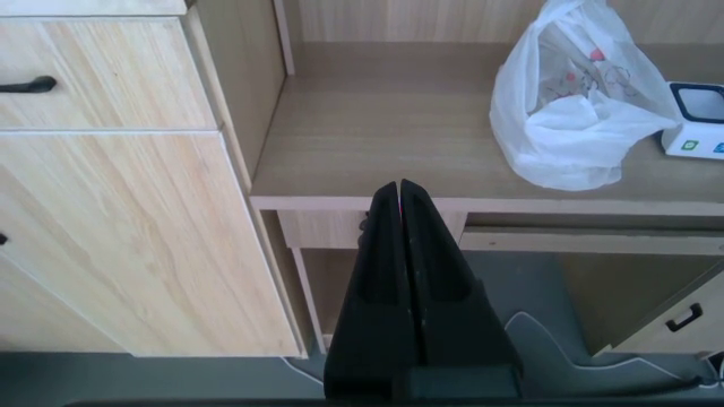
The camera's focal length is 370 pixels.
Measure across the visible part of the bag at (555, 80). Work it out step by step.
Real size ≈ 22.4 cm
Edge pixels: (519, 38), (622, 158)
Apparent size = √((622 − 519)² + (158 − 38)²) = 158 px
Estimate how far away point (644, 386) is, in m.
0.976
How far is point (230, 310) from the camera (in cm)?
73.5
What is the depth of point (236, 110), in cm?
44.6
